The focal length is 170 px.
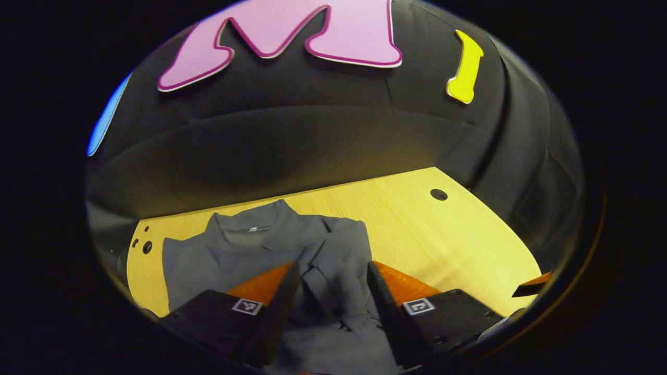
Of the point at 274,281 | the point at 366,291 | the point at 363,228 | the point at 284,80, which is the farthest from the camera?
the point at 363,228

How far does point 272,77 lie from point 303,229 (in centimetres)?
29.9

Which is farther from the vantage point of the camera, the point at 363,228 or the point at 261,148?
the point at 363,228

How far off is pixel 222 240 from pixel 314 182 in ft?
0.822

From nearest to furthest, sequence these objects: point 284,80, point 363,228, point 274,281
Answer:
point 274,281 < point 284,80 < point 363,228

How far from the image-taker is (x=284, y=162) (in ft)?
0.953

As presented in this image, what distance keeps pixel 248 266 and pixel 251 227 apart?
97mm

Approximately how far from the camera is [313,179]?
0.364 m

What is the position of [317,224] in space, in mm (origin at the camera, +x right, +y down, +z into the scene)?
(-33, 74, 327)

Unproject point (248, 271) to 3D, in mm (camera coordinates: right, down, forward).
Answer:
(-142, 151, 224)

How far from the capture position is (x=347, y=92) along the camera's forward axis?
0.680 feet

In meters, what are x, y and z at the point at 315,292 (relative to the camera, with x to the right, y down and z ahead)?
(-0.027, 0.171, 0.208)

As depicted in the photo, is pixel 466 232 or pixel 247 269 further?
pixel 466 232

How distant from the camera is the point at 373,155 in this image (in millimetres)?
353

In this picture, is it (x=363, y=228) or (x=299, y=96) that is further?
(x=363, y=228)

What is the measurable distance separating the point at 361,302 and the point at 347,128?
318 mm

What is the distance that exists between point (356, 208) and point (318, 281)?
0.202m

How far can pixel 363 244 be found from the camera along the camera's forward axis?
28.9cm

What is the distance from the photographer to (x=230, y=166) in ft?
0.813

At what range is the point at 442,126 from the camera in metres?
0.330

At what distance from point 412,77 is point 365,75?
0.319 feet

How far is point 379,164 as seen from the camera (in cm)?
39.5

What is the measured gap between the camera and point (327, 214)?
35.4cm
